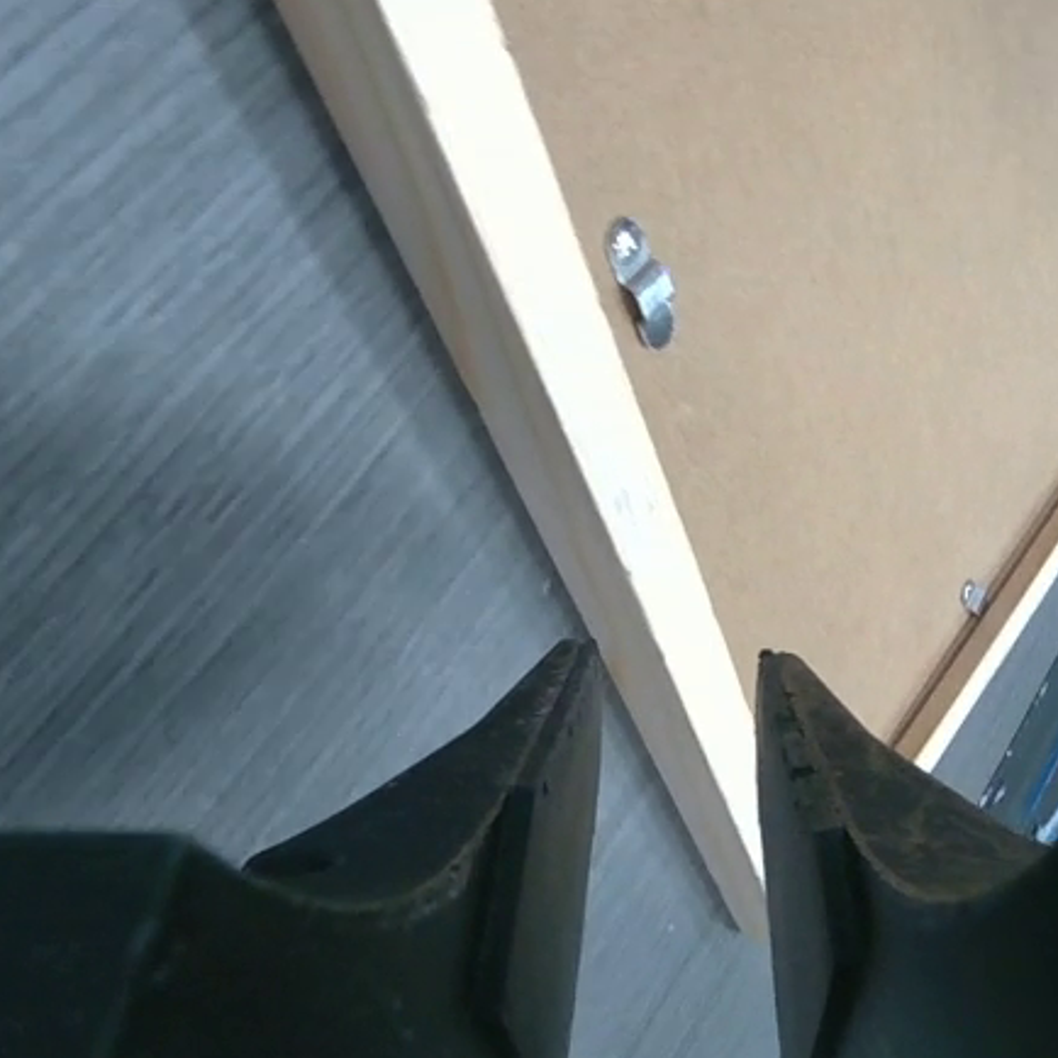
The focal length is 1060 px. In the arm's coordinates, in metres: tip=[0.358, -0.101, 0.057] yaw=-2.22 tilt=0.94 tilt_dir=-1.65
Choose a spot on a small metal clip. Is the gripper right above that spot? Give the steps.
Small metal clip: at (642, 274)
Going straight down, the gripper lands at: (482, 576)
Offset right in the image ≈ 0.031 m
Offset up in the image ≈ 0.046 m
Image right, in the arm's axes = (cos(yaw), sin(yaw)) = (cos(-2.22), sin(-2.22)) = (-0.605, -0.797)
Image up, in the arm's axes = (-sin(yaw), cos(yaw)) = (0.797, -0.605)
Move = offset right × image right + offset up × image up = 0.031 × (-0.605, -0.797) + 0.046 × (0.797, -0.605) = (0.018, -0.053) m
Goal = tip + move = (0.358, -0.101) + (0.018, -0.053) = (0.376, -0.154) m
Distance to move = √(0.018² + (-0.053)²) = 0.056 m
Lined up (within 0.02 m)? 0.056 ≥ 0.02, so no
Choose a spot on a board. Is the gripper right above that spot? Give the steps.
Board: at (930, 145)
Going straight down, the gripper lands at: (482, 576)
Offset right in the image ≈ 0.128 m
Offset up in the image ≈ 0.062 m
Image right, in the arm's axes = (cos(yaw), sin(yaw)) = (cos(-2.22), sin(-2.22)) = (-0.605, -0.797)
Image up, in the arm's axes = (-sin(yaw), cos(yaw)) = (0.797, -0.605)
Move = offset right × image right + offset up × image up = 0.128 × (-0.605, -0.797) + 0.062 × (0.797, -0.605) = (-0.028, -0.140) m
Goal = tip + move = (0.358, -0.101) + (-0.028, -0.140) = (0.330, -0.241) m
Distance to move = √((-0.028)² + (-0.140)²) = 0.143 m
Lined up (within 0.02 m)? 0.143 ≥ 0.02, so no
